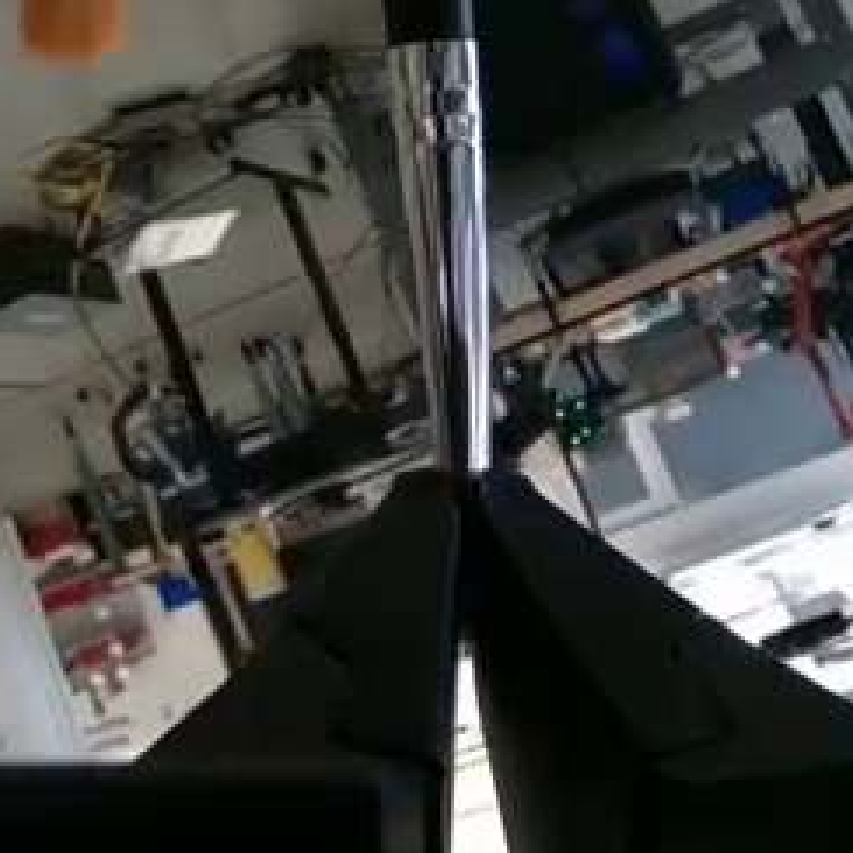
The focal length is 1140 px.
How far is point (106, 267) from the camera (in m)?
3.25
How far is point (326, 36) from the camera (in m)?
2.71
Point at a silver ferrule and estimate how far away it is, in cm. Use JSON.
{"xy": [431, 68], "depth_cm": 9.7}
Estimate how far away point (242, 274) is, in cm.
384.9
